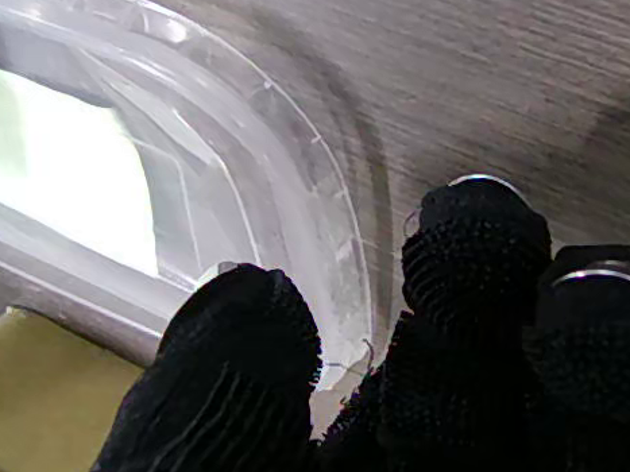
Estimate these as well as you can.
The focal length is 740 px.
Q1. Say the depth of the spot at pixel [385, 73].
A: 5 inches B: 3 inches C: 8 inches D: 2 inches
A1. A

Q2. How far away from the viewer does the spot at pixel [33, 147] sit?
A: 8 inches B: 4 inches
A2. A

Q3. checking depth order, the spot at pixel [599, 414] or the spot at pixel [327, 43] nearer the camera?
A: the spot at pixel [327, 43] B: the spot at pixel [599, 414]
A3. B

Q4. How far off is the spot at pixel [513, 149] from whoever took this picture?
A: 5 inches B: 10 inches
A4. A

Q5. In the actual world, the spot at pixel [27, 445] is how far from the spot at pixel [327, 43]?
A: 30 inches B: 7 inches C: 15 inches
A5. B

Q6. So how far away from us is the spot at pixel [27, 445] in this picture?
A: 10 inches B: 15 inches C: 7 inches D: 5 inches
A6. A

